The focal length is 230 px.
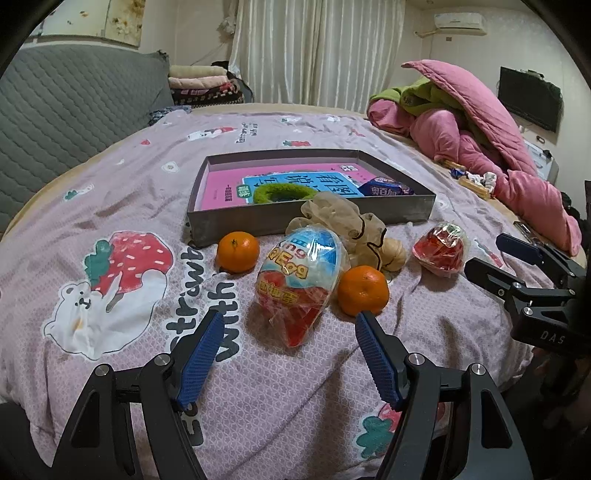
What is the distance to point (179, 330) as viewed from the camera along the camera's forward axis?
0.456 ft

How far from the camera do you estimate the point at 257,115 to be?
831mm

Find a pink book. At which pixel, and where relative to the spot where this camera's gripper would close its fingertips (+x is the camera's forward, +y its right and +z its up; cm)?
[222, 185], offset (19.0, -10.4, 13.7)

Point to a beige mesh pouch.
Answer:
[344, 222]

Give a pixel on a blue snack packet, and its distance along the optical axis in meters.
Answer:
(386,187), 0.263 meters

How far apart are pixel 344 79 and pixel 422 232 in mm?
2969

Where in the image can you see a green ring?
[284, 193]

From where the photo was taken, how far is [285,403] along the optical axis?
0.112 meters

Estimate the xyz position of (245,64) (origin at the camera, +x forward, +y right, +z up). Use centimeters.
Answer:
(192.7, -53.9, 219.5)

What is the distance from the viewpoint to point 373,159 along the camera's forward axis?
388 mm

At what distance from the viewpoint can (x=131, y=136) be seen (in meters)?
0.664

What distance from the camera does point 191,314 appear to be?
150mm

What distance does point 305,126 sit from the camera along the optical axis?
0.704 m

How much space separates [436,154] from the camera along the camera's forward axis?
59.4 cm

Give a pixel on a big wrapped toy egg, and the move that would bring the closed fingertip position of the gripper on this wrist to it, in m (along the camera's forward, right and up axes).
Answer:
[299,281], offset (-0.002, 0.005, 0.019)

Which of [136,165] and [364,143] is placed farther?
[364,143]

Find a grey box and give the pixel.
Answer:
(296, 218)

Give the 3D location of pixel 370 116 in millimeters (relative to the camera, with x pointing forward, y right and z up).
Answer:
(953, 398, 694)

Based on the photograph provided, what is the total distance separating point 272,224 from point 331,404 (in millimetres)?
164

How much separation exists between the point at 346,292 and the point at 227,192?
220 mm

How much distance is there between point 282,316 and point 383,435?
10.2cm

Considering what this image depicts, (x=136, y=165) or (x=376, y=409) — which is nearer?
(x=376, y=409)

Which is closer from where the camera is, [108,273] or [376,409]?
[376,409]
